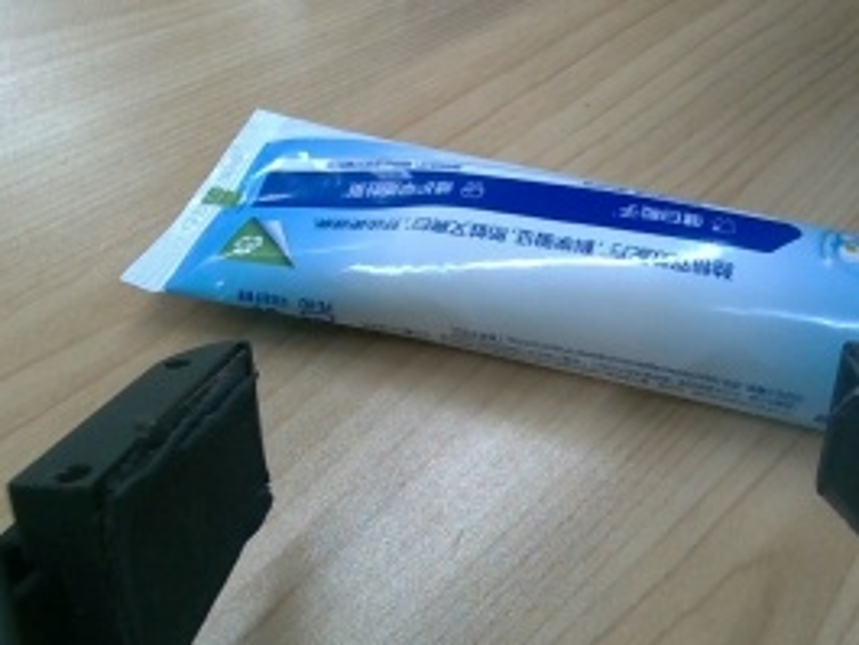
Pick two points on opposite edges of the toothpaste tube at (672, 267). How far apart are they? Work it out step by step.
True span ~ 3.5 cm
Opposite edges: (648, 386), (686, 202)
Span in the image = sqrt((686 - 648)**2 + (386 - 202)**2) = 188 px
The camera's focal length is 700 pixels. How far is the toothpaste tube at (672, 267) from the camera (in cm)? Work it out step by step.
Distance = focal length * true span / span in the image = 700 * 3.5 / 188 = 13.0 cm
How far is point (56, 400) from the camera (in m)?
0.13
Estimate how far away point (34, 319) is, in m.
0.14
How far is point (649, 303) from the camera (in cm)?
12.4
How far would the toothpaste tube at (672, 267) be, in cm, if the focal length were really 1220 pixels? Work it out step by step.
Distance = focal length * true span / span in the image = 1220 * 3.5 / 188 = 22.7 cm
